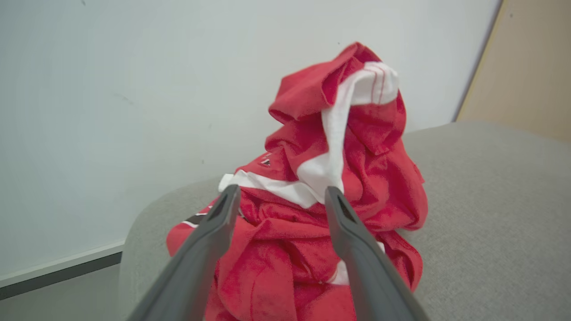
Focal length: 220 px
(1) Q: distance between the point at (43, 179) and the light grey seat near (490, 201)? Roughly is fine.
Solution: 77 cm
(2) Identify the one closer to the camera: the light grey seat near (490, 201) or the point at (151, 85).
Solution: the light grey seat near (490, 201)
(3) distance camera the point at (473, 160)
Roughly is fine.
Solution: 36 cm
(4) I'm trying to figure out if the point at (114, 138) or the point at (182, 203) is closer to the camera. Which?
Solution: the point at (182, 203)
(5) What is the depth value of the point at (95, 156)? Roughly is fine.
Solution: 44 cm
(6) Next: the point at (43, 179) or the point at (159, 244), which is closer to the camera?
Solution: the point at (159, 244)
